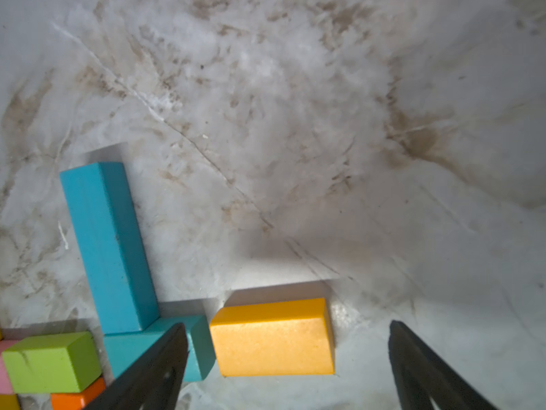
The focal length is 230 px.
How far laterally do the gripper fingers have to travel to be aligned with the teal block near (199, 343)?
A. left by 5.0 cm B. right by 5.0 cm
A.
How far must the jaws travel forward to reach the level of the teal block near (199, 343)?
1.8 cm.
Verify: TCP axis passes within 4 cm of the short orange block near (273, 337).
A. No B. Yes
B.
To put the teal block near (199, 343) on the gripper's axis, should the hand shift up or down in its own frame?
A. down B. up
A.
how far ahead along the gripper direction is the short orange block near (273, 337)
0.9 cm.
